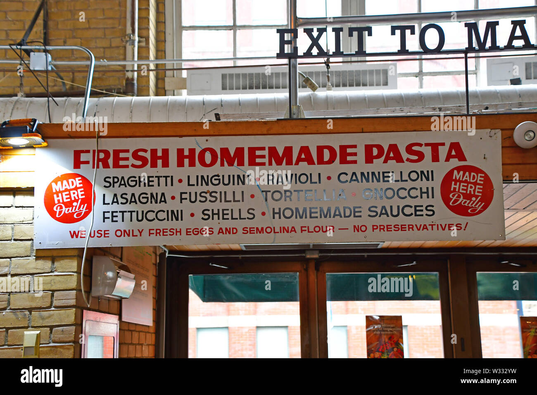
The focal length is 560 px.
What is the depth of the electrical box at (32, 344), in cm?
320.1
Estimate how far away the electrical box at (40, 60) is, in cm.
531.6
